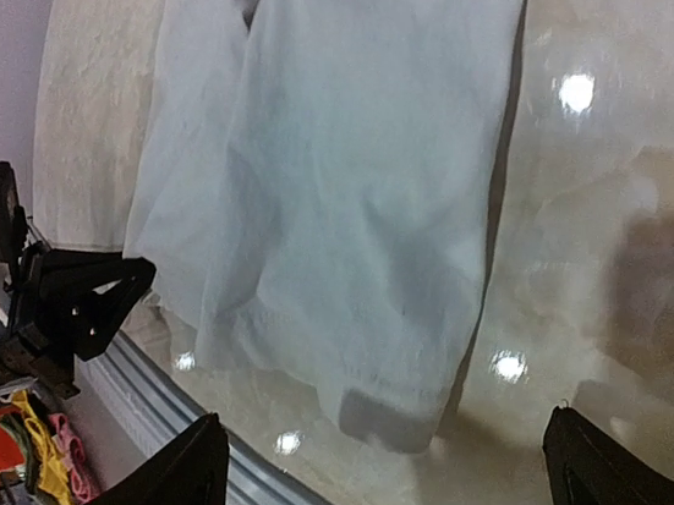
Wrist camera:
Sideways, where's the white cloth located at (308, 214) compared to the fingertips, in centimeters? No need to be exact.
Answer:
left: 3
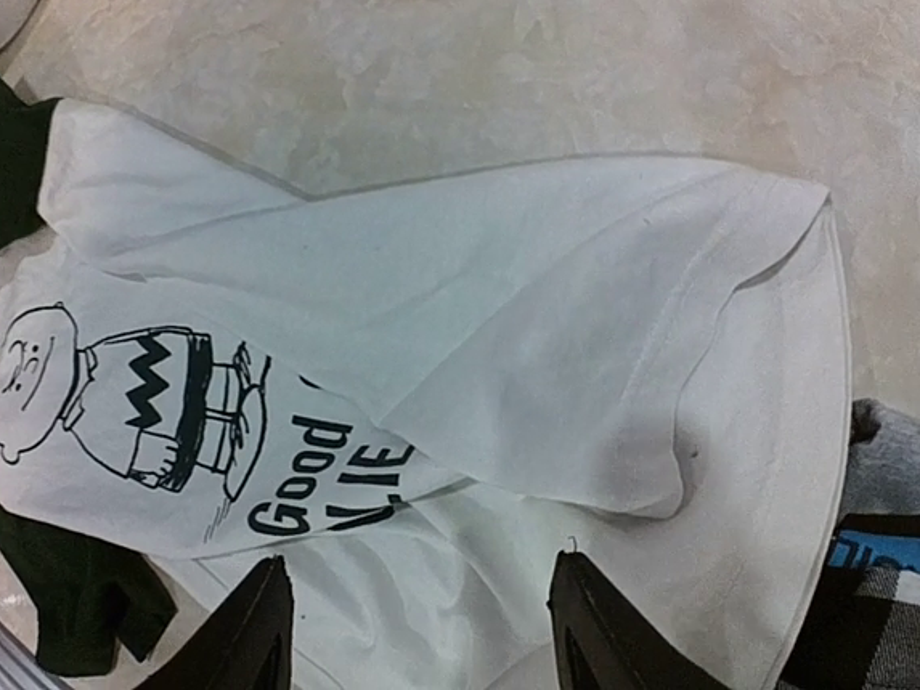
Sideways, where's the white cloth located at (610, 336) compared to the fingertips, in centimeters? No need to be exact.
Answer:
right: 7
